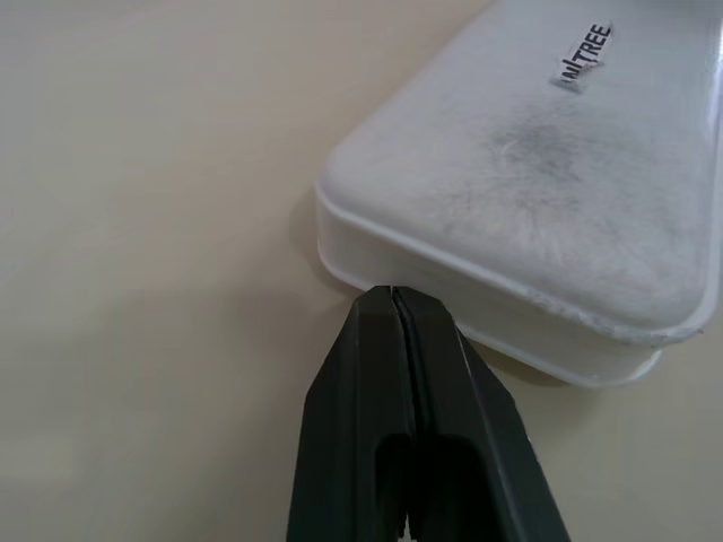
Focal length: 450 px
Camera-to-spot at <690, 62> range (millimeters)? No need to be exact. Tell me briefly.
Somewhere near 130 mm.
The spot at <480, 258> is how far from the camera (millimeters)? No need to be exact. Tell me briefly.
Somewhere near 82 mm.
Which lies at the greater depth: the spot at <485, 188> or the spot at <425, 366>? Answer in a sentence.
That would be the spot at <485, 188>.
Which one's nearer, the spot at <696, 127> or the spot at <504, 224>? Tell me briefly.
the spot at <504, 224>
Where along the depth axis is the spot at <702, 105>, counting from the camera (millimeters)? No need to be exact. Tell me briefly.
Around 116 mm.
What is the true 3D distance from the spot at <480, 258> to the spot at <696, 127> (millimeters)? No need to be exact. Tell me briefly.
About 75 mm apart.
